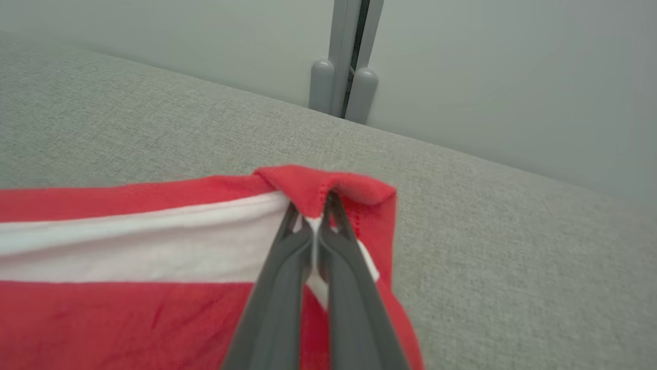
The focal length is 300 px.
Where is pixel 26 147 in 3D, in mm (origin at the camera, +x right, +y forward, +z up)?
(-179, 163, 22)

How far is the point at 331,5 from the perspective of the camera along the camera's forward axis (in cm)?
39.5

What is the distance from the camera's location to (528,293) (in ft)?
0.487

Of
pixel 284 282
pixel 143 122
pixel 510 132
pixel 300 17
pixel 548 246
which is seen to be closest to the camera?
pixel 284 282

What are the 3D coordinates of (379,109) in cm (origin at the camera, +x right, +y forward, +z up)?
(8.8, 51.0, 13.1)

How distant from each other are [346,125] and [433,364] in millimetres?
163

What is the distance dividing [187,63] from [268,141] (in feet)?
1.519

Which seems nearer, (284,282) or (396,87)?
(284,282)

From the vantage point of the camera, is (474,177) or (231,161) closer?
(231,161)

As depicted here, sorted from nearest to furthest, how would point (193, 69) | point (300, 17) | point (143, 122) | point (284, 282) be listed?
point (284, 282)
point (143, 122)
point (300, 17)
point (193, 69)

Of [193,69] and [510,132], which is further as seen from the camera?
[193,69]

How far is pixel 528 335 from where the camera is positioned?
13.5cm

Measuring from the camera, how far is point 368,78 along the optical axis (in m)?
0.462

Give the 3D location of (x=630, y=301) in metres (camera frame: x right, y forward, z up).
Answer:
(0.159, 0.154, -0.062)

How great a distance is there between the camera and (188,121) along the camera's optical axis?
0.653 feet

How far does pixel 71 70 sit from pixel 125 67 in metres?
0.040

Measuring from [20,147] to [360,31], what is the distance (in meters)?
0.407

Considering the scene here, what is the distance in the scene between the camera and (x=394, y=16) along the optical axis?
38.8 cm

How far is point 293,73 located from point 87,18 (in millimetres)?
430

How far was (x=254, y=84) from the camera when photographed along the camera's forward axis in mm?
532

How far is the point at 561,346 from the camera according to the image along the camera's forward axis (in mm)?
134

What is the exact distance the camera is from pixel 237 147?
0.188 m
